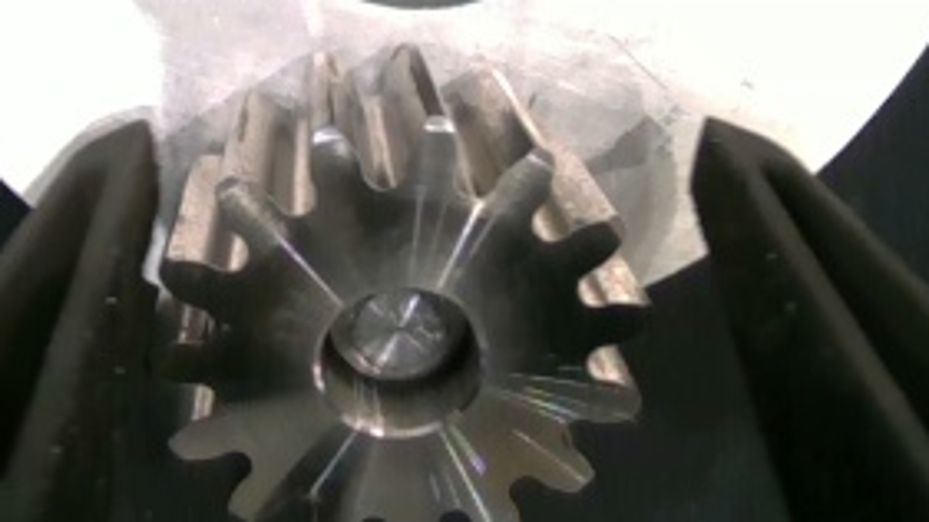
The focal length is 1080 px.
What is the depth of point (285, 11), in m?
0.124
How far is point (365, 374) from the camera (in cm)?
11.0
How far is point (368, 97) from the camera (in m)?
0.119
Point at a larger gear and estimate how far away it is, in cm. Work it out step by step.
Pixel: (401, 305)
Opposite edges: (168, 313), (643, 295)
Size in the image = sqrt((643 - 168)**2 + (313 - 295)**2) = 475 px
Real size ~ 4.6 cm
Distance = focal length * real size / size in the image = 1080 * 4.6 / 475 = 10.5 cm
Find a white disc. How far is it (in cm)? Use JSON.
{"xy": [87, 1], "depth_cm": 12.4}
